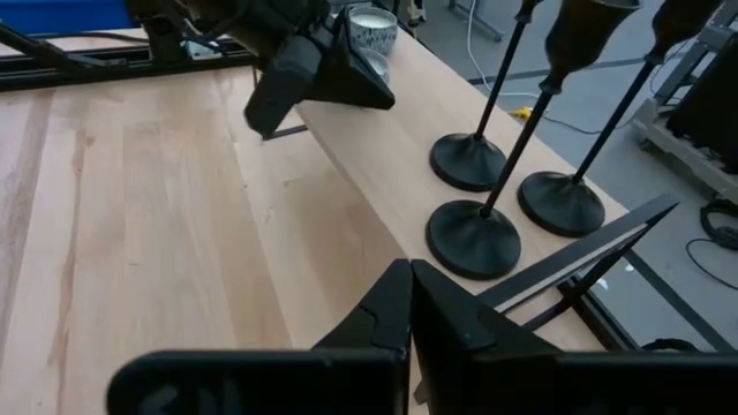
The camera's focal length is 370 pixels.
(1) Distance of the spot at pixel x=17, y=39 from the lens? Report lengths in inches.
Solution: Around 20.6 inches.
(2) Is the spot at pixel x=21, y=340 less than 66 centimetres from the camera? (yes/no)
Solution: yes
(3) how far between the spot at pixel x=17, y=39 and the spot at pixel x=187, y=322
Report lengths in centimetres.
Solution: I get 50.2 centimetres.
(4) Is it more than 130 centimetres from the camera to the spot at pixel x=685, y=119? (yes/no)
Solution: yes
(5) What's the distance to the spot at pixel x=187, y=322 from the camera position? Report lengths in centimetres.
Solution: Depth: 35.8 centimetres.
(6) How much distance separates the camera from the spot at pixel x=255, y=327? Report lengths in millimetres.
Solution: Maybe 362 millimetres.
